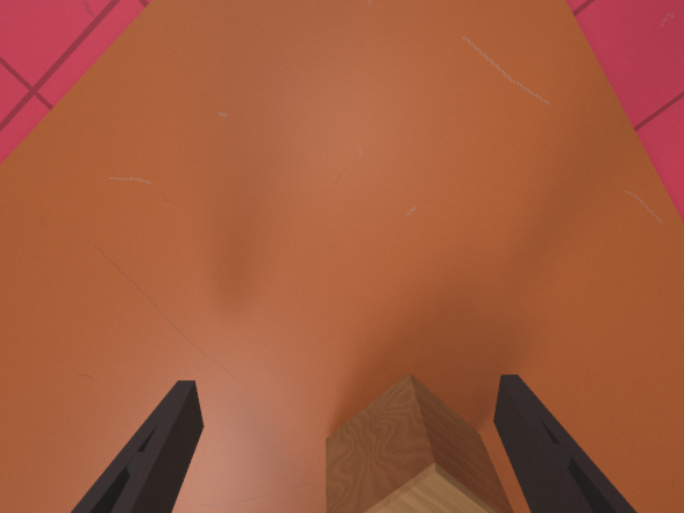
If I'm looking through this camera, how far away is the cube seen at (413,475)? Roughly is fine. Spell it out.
ten centimetres

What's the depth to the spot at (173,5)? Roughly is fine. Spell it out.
nine centimetres

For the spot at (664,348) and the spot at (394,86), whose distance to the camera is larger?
the spot at (664,348)

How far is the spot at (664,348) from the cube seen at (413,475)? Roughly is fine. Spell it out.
nine centimetres

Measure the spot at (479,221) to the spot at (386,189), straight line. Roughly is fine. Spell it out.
three centimetres

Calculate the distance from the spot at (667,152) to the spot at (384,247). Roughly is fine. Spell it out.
eight centimetres

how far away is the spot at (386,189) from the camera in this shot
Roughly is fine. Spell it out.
eleven centimetres

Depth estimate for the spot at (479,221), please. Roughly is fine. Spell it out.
eleven centimetres

